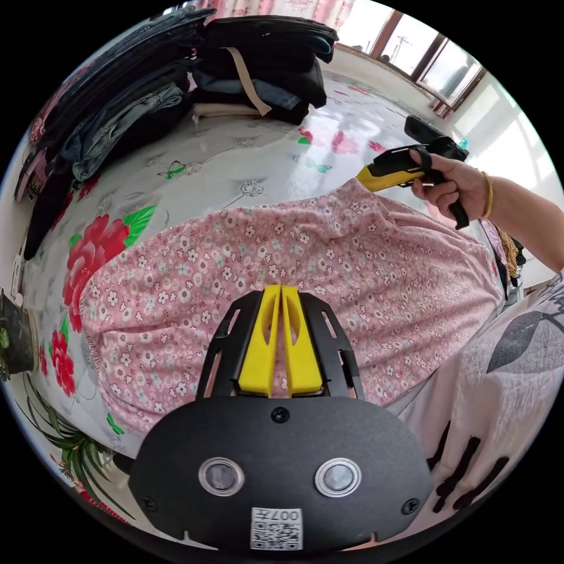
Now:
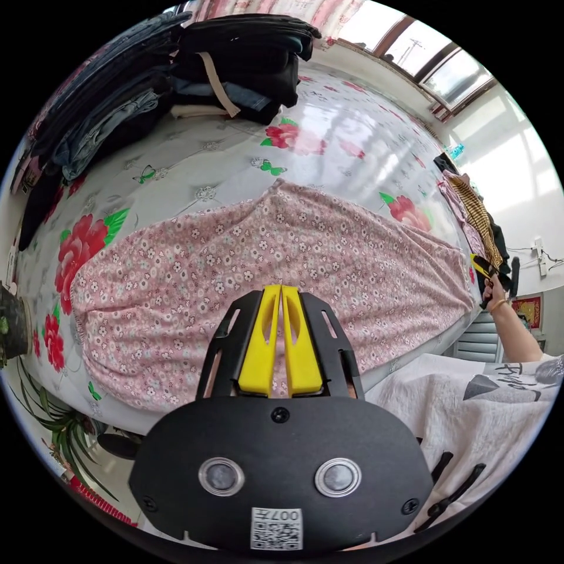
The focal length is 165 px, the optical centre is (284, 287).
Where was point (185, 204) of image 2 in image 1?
[229, 198]
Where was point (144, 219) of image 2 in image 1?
[177, 215]
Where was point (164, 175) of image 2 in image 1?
[197, 169]
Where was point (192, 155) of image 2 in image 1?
[225, 150]
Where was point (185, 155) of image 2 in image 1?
[218, 150]
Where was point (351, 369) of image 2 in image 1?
on the gripper
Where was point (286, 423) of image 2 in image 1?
on the gripper
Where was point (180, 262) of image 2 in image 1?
[233, 265]
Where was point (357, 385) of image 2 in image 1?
on the gripper
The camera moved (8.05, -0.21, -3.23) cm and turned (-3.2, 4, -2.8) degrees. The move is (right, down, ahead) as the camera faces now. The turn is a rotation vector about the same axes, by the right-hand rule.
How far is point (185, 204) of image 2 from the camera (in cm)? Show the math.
Same point in image 1: (229, 198)
Lens distortion: too large to triangulate
Estimated depth ≈ 23.6 cm
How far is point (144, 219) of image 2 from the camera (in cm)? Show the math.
Same point in image 1: (177, 215)
Lens distortion: too large to triangulate
Estimated depth ≈ 21.5 cm
